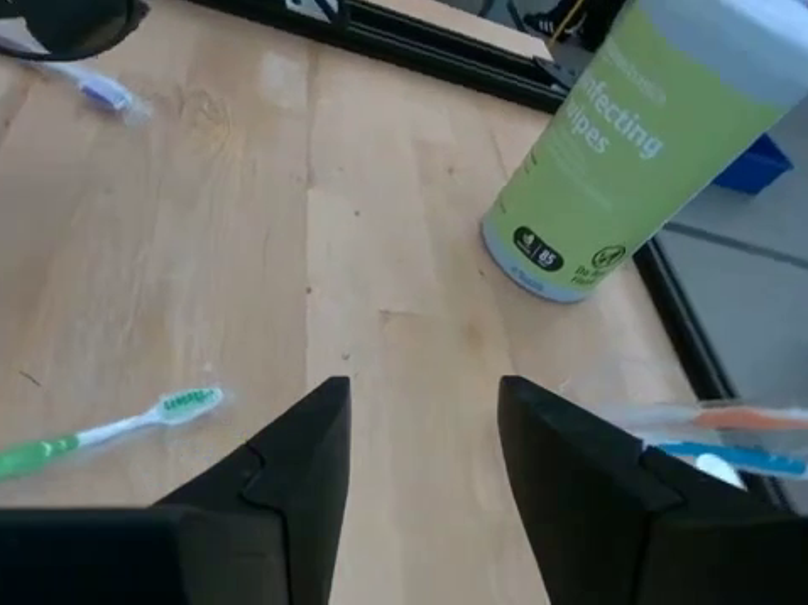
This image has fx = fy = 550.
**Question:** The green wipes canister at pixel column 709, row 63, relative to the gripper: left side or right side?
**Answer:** right

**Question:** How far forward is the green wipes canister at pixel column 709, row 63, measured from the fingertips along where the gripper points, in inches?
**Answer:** 8.1 in

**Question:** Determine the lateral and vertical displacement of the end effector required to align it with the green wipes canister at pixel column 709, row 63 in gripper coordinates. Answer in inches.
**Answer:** 6.3 in to the right and 2.9 in up

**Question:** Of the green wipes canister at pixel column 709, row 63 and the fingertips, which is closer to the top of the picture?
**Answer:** the green wipes canister at pixel column 709, row 63

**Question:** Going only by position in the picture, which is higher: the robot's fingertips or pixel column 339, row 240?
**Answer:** pixel column 339, row 240

